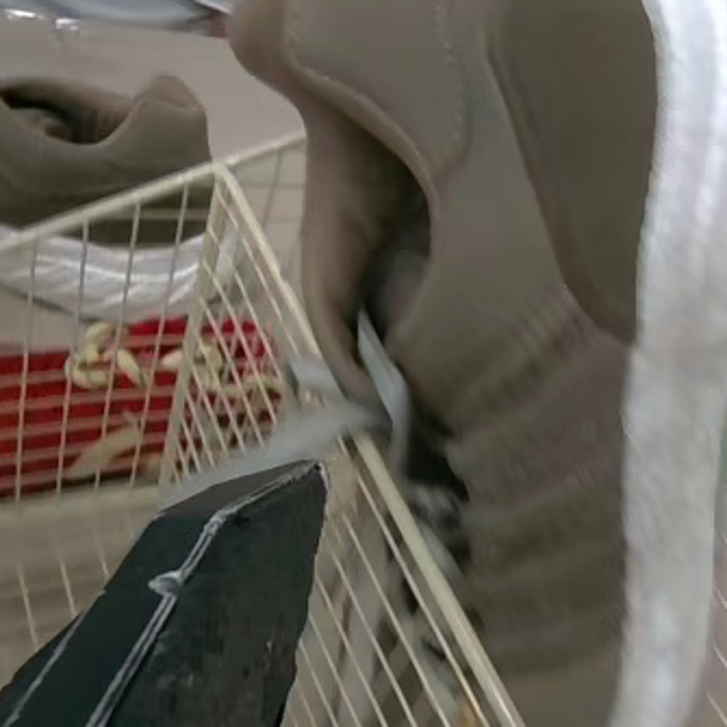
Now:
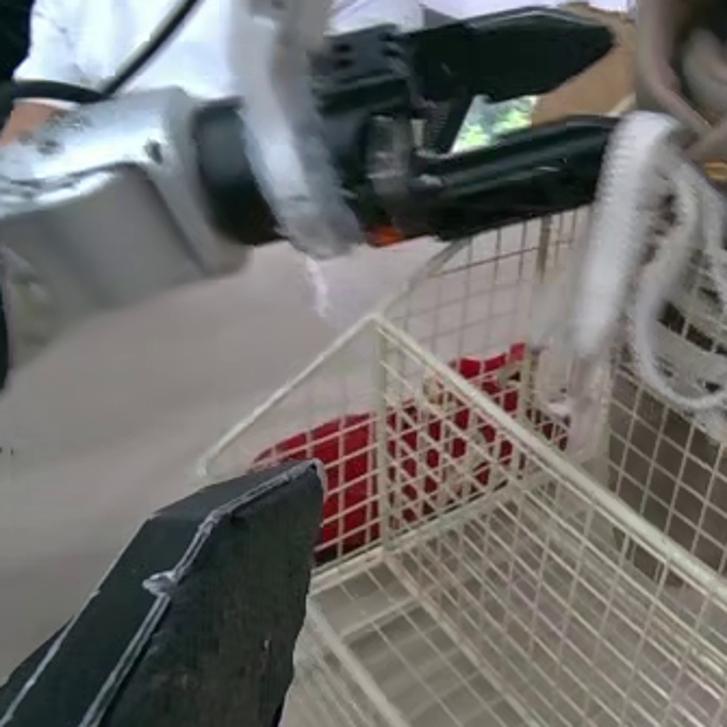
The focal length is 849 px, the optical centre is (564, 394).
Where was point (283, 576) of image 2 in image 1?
on the gripper
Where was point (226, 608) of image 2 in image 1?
on the gripper
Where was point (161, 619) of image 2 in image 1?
on the gripper
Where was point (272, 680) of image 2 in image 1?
on the gripper
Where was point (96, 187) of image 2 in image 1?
out of view
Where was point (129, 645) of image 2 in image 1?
on the gripper
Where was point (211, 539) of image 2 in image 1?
on the gripper
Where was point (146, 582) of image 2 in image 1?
on the gripper
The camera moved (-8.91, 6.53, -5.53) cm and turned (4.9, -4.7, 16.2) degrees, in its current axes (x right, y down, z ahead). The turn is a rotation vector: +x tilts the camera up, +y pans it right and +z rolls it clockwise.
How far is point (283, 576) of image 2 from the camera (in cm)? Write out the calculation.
Match in image 1: it moves with the camera, so can't triangulate
Depth ≈ 8.8 cm
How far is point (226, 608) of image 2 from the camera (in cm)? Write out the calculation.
Match in image 1: it moves with the camera, so can't triangulate
Depth ≈ 7.5 cm
